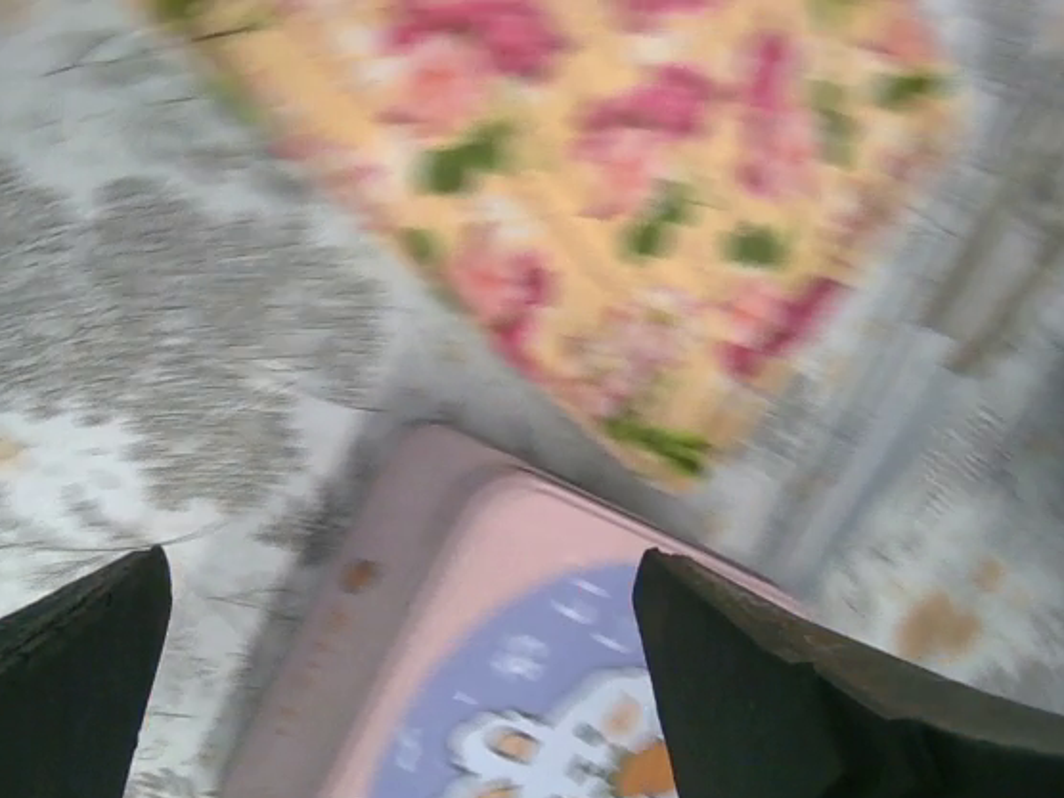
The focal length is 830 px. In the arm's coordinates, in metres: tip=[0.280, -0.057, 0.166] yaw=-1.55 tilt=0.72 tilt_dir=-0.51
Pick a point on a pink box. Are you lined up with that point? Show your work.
Pink box: pixel (450, 785)
Where the gripper would land, going straight down: (231, 415)
Offset right in the picture ~ 0.057 m
Offset up in the picture ~ -0.125 m
Picture right, in the arm's axes = (cos(yaw), sin(yaw)) = (cos(-1.55), sin(-1.55)) = (0.021, -1.000)
Picture up, in the arm's axes = (-sin(yaw), cos(yaw)) = (1.000, 0.021)
Move = offset right * picture right + offset up * picture up = 0.057 * (0.021, -1.000) + (-0.125) * (1.000, 0.021) = (-0.124, -0.060) m
New position = tip + move = (0.280, -0.057) + (-0.124, -0.060) = (0.156, -0.117) m
Length of the move = sqrt((-0.124)**2 + (-0.060)**2) = 0.138 m
Lined up (within 0.02 m)? 0.138 >= 0.02, so no
